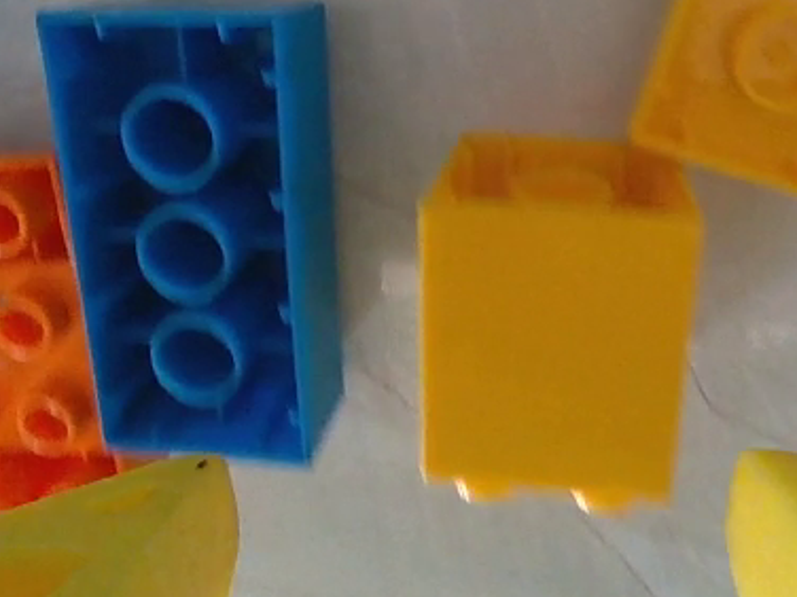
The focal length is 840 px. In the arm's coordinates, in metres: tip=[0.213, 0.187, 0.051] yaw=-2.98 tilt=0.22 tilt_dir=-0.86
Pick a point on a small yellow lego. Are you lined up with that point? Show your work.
Small yellow lego: pixel (562, 244)
Where the gripper would land: (488, 442)
Gap right in the image: about 0.008 m
Gap up in the image: about 0.027 m
Image right, in the arm's axes = (cos(yaw), sin(yaw)) = (cos(-2.98), sin(-2.98)) = (-0.987, -0.161)
Image up, in the arm's axes = (-sin(yaw), cos(yaw)) = (0.161, -0.987)
Move = gap right * image right + gap up * image up = 0.008 * (-0.987, -0.161) + 0.027 * (0.161, -0.987) = (-0.004, -0.028) m
Goal = tip + move = (0.213, 0.187) + (-0.004, -0.028) = (0.209, 0.159) m
Distance to move = sqrt((-0.004)^2 + (-0.028)^2) = 0.028 m
Lined up (within 0.02 m)? 0.028 >= 0.02, so no
